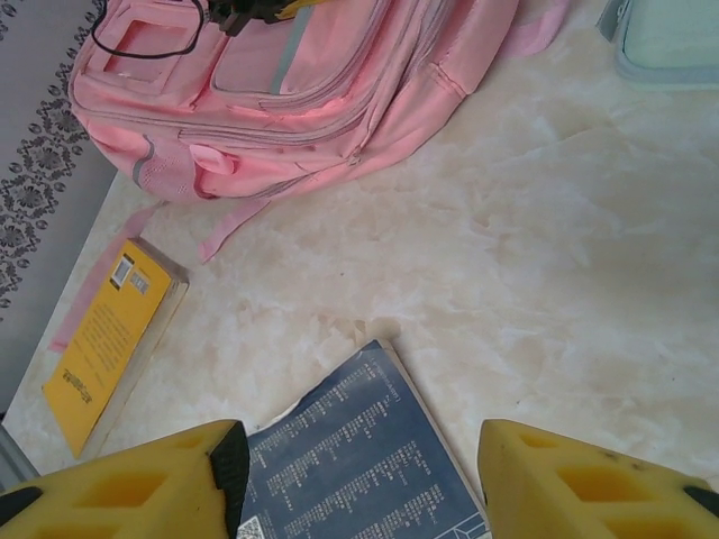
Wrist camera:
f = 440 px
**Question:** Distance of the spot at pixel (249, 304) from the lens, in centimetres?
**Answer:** 40.4 cm.

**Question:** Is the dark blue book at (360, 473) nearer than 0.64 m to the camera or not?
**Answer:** Yes.

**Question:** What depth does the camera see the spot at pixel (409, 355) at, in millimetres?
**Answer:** 304 mm.

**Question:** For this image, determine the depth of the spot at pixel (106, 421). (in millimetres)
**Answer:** 457 mm.

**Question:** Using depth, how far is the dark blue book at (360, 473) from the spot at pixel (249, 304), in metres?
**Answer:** 0.184 m.

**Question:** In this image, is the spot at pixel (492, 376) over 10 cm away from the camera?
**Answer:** Yes.

